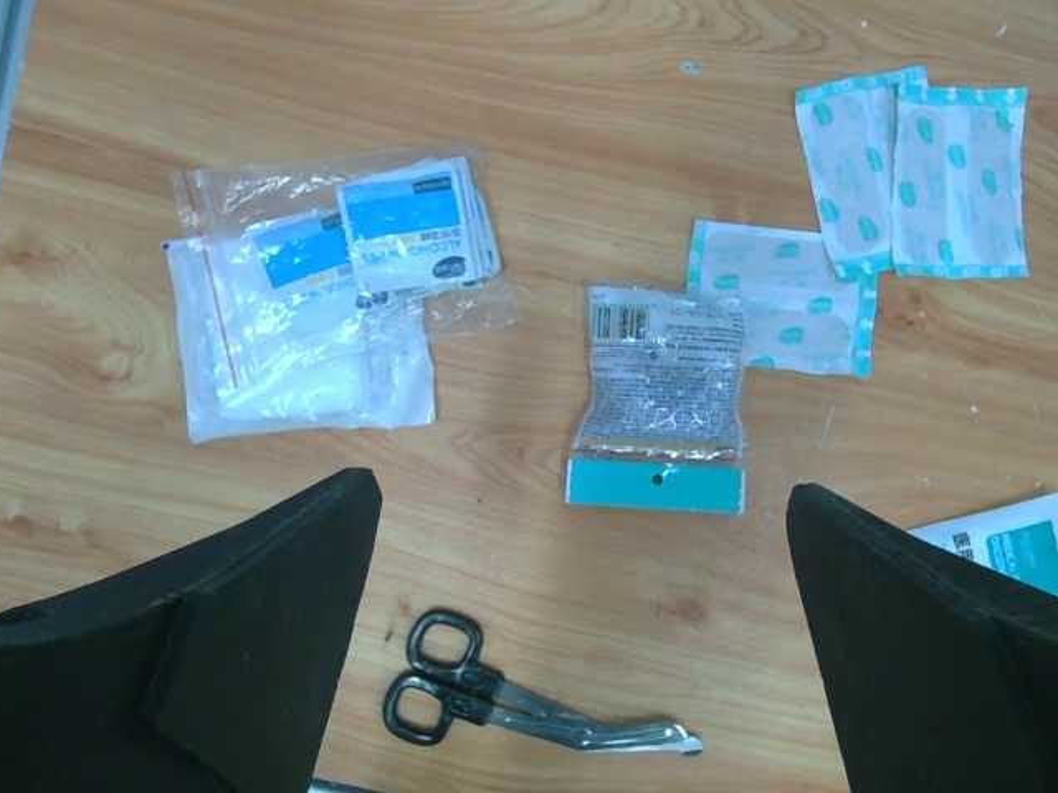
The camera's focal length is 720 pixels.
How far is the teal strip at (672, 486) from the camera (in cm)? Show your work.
Actual size ≈ 7.8 cm
Opposite edges: (568, 480), (743, 491)
Size in the image = √((743 − 568)² + (491 − 480)²) = 175 px
Depth = focal length × actual size / size in the image = 720 × 7.8 / 175 = 32.1 cm
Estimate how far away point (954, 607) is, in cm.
8.2
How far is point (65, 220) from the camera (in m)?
0.312
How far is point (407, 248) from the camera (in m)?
0.298
